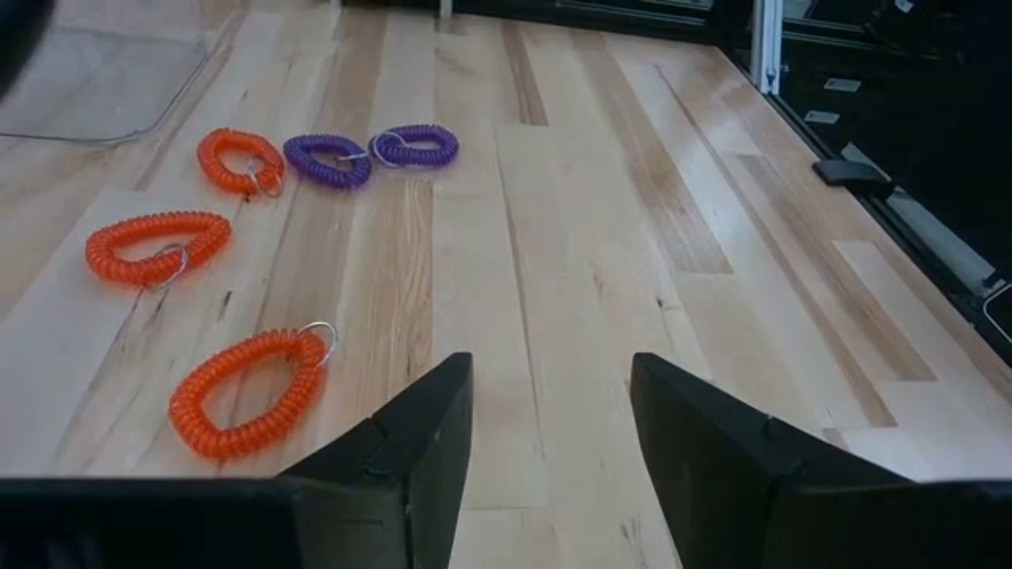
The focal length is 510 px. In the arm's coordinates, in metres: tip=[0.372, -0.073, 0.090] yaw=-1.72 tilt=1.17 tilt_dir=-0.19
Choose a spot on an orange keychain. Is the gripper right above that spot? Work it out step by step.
Orange keychain: pixel (247, 182)
Spot straight below the gripper: (507, 561)
Gap right in the picture ≈ -0.154 m
Gap up in the picture ≈ 0.187 m
Picture right, in the arm's axes = (cos(yaw), sin(yaw)) = (cos(-1.72), sin(-1.72)) = (-0.149, -0.989)
Picture up, in the arm's axes = (-sin(yaw), cos(yaw)) = (0.989, -0.149)
Move = gap right · picture right + gap up · picture up = -0.154 · (-0.149, -0.989) + 0.187 · (0.989, -0.149) = (0.208, 0.124) m
New position = tip + move = (0.372, -0.073) + (0.208, 0.124) = (0.580, 0.051) m
Length of the move = √(0.208² + 0.124²) = 0.242 m
Lined up (within 0.02 m)? 0.242 ≥ 0.02, so no
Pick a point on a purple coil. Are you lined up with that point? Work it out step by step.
Purple coil: pixel (304, 144)
Spot straight below the gripper: (507, 561)
Gap right in the picture ≈ -0.134 m
Gap up in the picture ≈ 0.230 m
Picture right, in the arm's axes = (cos(yaw), sin(yaw)) = (cos(-1.72), sin(-1.72)) = (-0.149, -0.989)
Picture up, in the arm's axes = (-sin(yaw), cos(yaw)) = (0.989, -0.149)
Move = gap right · picture right + gap up · picture up = -0.134 · (-0.149, -0.989) + 0.230 · (0.989, -0.149) = (0.247, 0.098) m
New position = tip + move = (0.372, -0.073) + (0.247, 0.098) = (0.619, 0.025) m
Length of the move = √(0.247² + 0.098²) = 0.266 m
Lined up (within 0.02 m)? 0.266 ≥ 0.02, so no
